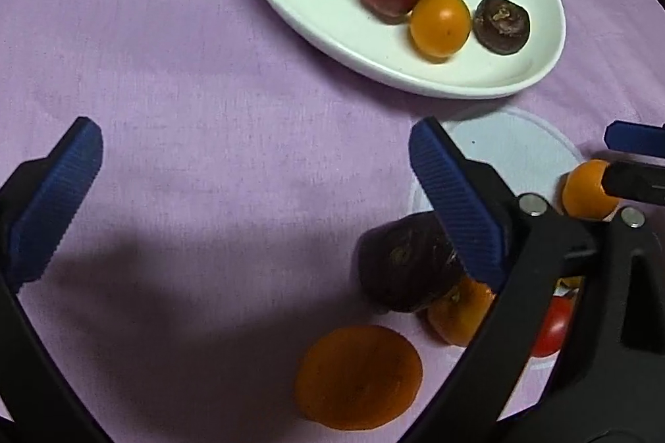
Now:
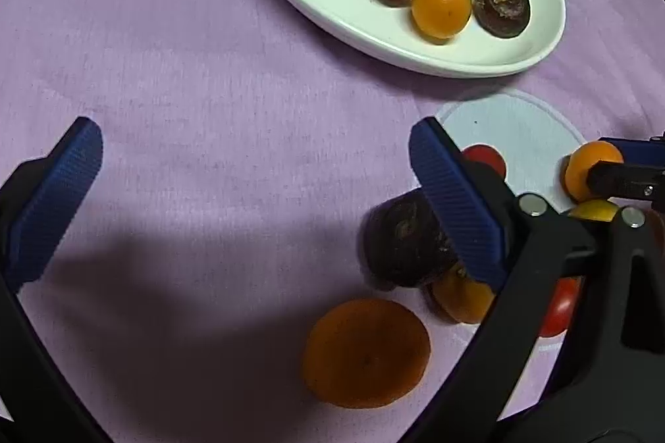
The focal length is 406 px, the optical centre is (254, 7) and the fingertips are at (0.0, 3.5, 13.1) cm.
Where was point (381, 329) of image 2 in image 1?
[372, 356]
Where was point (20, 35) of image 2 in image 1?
[13, 54]
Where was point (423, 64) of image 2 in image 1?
[420, 87]
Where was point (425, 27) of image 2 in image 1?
[423, 46]
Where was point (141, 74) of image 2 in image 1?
[135, 96]
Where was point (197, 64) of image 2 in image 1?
[191, 86]
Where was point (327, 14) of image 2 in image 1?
[322, 34]
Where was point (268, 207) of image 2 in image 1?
[262, 230]
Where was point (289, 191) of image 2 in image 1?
[284, 215]
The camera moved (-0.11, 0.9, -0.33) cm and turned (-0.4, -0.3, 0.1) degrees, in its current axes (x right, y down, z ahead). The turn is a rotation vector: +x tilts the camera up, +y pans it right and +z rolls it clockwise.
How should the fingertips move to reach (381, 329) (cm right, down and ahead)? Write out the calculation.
Match in image 1: (372, 356)
Lens distortion: too large to triangulate
Estimated depth: about 9.5 cm
Right of the camera: about 4.1 cm
Down from the camera: about 10.4 cm
Offset = (right, down, depth) - fingertips = (4.1, 10.4, 9.5) - (0.0, 3.5, 13.1) = (4.1, 6.9, -3.6) cm
Between the fingers? no
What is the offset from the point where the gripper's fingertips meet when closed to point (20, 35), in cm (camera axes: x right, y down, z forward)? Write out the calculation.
Match in image 1: (13, 54)
Lens distortion: too large to triangulate
Estimated depth: about 18.8 cm
Right of the camera: about -12.3 cm
Down from the camera: about 1.5 cm
Offset = (right, down, depth) - fingertips = (-12.3, 1.5, 18.8) - (0.0, 3.5, 13.1) = (-12.3, -2.0, 5.7) cm
Between the fingers? no
